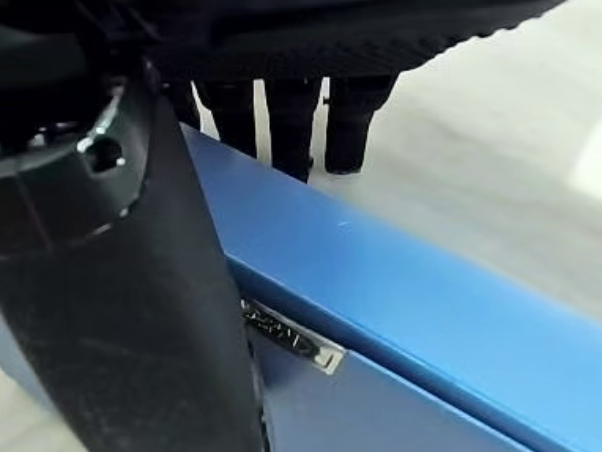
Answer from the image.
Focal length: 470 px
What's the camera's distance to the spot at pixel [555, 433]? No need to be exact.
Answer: 8 cm
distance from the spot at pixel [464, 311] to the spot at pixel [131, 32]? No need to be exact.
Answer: 7 cm
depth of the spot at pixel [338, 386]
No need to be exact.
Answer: 9 cm
